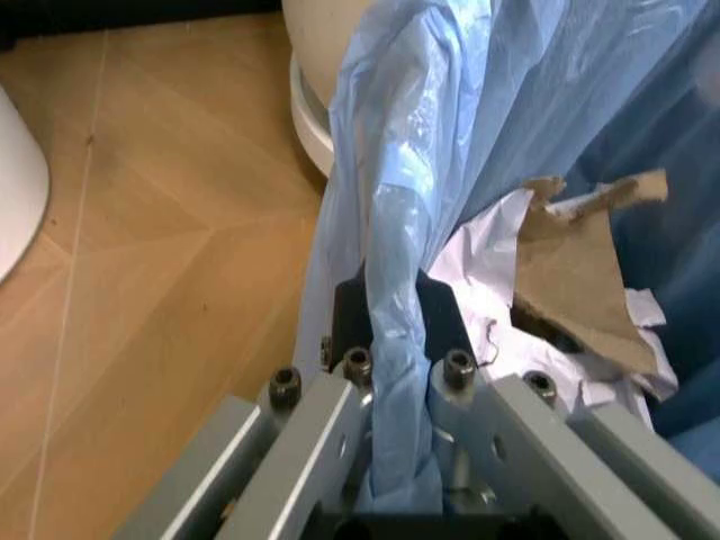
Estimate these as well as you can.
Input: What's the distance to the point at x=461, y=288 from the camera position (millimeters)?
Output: approx. 197 mm
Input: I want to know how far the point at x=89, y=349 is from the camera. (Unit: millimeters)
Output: approx. 470 mm
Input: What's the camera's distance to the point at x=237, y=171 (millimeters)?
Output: approx. 622 mm
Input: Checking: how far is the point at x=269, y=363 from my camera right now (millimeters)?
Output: approx. 485 mm
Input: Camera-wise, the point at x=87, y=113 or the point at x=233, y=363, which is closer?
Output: the point at x=233, y=363
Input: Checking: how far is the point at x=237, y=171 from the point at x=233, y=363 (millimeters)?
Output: approx. 264 mm
